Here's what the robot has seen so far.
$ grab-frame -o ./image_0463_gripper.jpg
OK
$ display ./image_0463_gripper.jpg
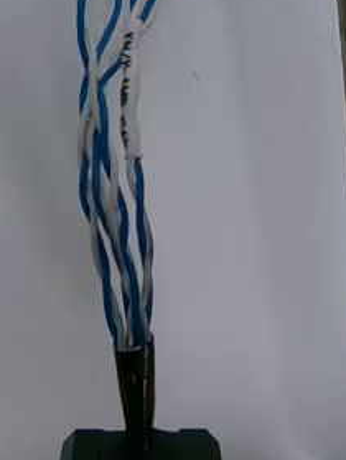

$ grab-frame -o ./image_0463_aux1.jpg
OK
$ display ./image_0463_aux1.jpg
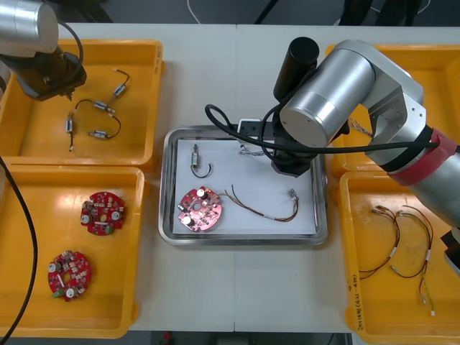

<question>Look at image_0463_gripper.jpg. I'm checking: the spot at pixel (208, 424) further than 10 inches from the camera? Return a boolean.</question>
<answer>false</answer>
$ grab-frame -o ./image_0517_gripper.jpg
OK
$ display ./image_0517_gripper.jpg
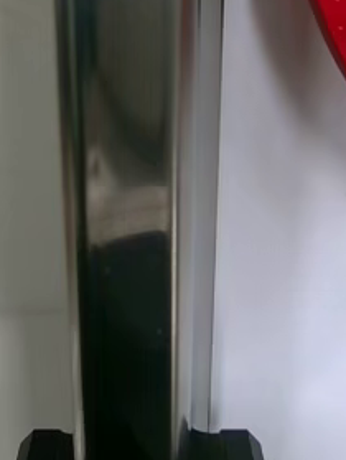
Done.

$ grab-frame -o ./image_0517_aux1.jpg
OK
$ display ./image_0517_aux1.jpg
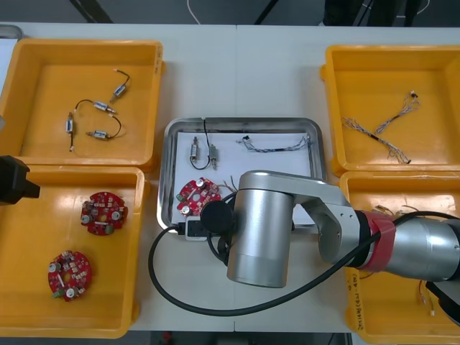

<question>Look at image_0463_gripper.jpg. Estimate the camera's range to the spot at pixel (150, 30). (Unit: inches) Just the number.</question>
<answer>5.2</answer>
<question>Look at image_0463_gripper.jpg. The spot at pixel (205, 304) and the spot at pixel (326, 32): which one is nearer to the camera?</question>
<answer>spot at pixel (326, 32)</answer>
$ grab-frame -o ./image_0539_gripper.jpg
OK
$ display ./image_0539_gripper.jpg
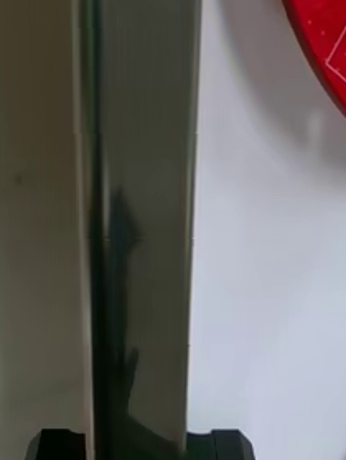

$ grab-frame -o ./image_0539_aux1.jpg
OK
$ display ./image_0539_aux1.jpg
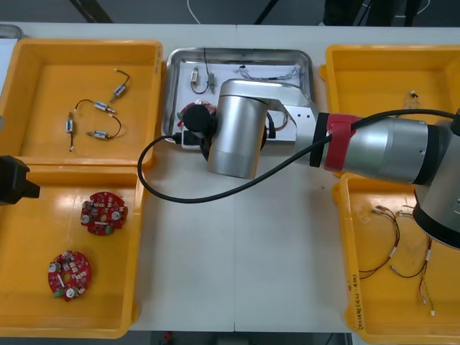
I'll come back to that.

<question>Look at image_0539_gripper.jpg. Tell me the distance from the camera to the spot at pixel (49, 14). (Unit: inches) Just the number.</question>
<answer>3.5</answer>
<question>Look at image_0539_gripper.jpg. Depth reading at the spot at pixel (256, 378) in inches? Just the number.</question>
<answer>5.5</answer>
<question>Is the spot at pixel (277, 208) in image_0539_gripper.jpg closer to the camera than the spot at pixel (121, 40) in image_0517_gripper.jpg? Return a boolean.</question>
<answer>false</answer>
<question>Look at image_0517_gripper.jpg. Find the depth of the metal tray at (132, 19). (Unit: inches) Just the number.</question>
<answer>2.5</answer>
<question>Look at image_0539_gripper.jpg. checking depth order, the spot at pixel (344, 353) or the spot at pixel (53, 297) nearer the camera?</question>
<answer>spot at pixel (53, 297)</answer>
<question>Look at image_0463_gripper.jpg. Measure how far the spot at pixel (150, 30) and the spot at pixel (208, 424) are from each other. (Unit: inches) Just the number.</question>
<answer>4.1</answer>
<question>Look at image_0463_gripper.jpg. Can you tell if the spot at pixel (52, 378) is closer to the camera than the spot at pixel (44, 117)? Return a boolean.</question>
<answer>false</answer>
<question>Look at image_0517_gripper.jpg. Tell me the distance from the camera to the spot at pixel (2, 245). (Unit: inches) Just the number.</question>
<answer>4.5</answer>
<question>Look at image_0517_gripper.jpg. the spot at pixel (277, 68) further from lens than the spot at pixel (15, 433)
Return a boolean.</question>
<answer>false</answer>
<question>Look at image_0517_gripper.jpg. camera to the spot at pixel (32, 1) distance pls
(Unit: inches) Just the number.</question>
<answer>3.8</answer>
